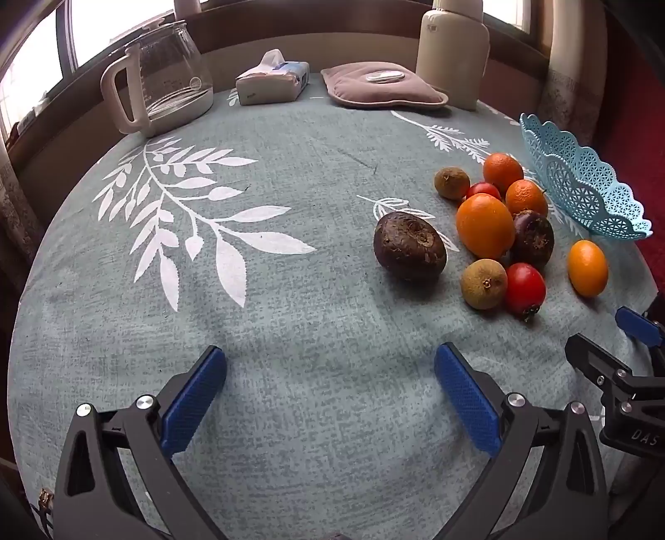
[INFO] point (370, 436) range from camera (mm): 88
[INFO] camera-to-point (486, 213) distance (mm): 126
[INFO] point (486, 213) → point (419, 408) length (mm): 112
[INFO] distance between point (244, 207) and point (247, 373) (mm): 118
[INFO] more distant: point (244, 207) or point (461, 294): point (244, 207)
[INFO] range to point (247, 373) (mm): 106
